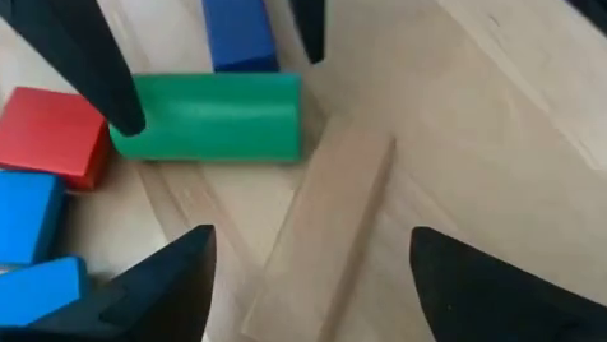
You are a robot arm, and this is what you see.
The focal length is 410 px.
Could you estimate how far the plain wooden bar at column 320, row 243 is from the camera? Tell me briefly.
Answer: Roughly 5.3 in.
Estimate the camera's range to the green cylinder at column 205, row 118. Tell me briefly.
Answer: About 5.1 in.
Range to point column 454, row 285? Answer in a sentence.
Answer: It's about 3.4 in away.
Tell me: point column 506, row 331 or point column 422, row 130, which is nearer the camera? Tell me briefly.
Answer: Going with point column 506, row 331.
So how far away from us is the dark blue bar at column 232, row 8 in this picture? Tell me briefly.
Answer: Roughly 6.2 in.
